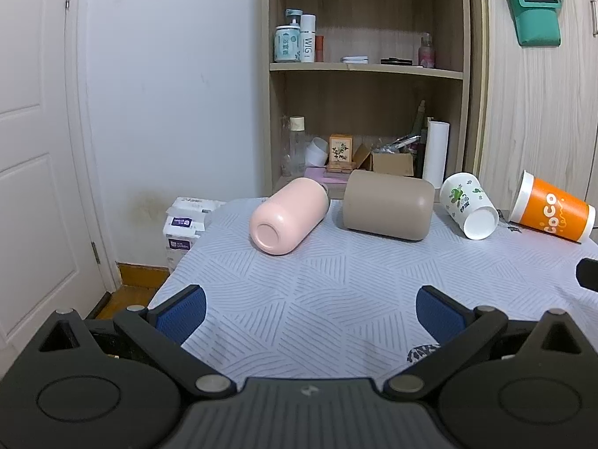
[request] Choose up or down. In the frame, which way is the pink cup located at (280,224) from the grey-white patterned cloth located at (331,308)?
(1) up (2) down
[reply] 1
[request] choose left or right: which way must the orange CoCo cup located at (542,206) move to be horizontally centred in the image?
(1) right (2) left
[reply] 2
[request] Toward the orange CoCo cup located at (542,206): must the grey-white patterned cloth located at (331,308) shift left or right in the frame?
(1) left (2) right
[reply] 2
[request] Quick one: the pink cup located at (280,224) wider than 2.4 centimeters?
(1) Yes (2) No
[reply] 1
